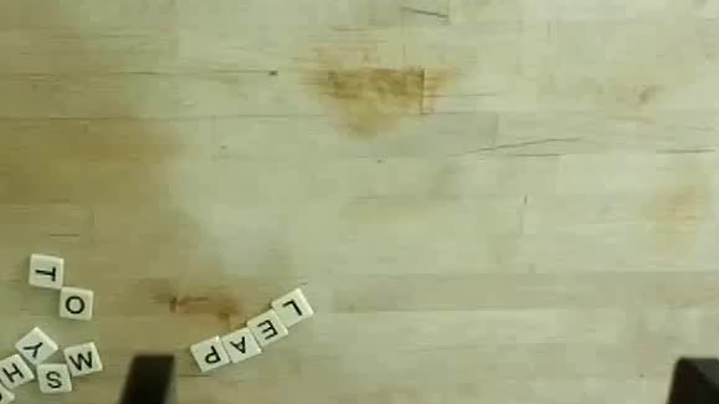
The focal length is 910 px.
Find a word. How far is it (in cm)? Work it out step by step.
Pixel: (235, 347)
Endpoints: (199, 365), (308, 304)
Span in the image = √((308 − 199)² + (365 − 304)²) = 125 px
True span ≈ 7.5 cm
Depth = focal length × true span / span in the image = 910 × 7.5 / 125 = 54.6 cm
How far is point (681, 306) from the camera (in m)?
0.52
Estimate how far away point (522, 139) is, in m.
0.48
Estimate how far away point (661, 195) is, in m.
0.49
